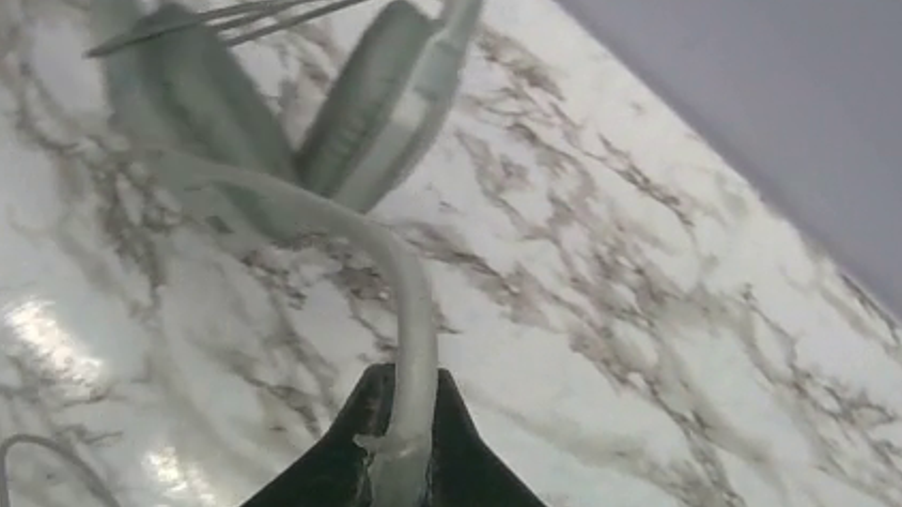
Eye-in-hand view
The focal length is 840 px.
<question>I'm curious how long the earcup near (368, 90) is.</question>
<answer>9.8 centimetres</answer>
<question>How far does the camera sit from the earcup near (368, 90)?</question>
<answer>38.8 centimetres</answer>
